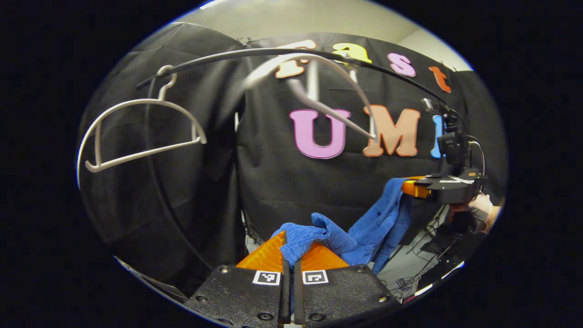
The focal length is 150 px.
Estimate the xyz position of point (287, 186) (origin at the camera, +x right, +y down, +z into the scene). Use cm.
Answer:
(-2.9, 12.8, 81.1)

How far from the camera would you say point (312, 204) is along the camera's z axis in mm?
788

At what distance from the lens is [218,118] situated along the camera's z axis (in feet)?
2.028

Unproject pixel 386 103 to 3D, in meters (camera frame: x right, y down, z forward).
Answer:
(0.459, -0.349, 0.542)

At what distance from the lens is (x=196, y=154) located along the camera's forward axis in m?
0.519

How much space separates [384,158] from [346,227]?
1.621 feet

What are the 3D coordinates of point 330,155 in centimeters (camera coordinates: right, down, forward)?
(19.4, -6.2, 70.8)

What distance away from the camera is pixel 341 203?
73.8 cm

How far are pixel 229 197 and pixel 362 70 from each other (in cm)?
110.8

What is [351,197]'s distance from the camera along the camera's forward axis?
2.337ft

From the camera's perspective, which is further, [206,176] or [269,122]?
[269,122]

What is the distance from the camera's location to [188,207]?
47.6 cm

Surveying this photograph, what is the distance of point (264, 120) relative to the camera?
0.780 metres

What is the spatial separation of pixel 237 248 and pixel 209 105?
39.35 inches

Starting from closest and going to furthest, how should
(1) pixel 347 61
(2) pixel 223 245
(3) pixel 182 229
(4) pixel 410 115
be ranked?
(1) pixel 347 61 < (3) pixel 182 229 < (4) pixel 410 115 < (2) pixel 223 245

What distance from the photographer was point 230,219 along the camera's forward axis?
0.775 meters

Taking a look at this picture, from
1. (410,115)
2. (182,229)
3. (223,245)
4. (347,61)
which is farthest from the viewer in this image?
(223,245)

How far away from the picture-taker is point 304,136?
72.9 centimetres

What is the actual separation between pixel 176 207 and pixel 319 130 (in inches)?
29.75

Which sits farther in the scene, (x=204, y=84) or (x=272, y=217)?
(x=272, y=217)

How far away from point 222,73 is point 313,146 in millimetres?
684

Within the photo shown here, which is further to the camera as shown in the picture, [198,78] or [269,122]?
[269,122]

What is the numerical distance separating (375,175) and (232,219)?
0.859 meters
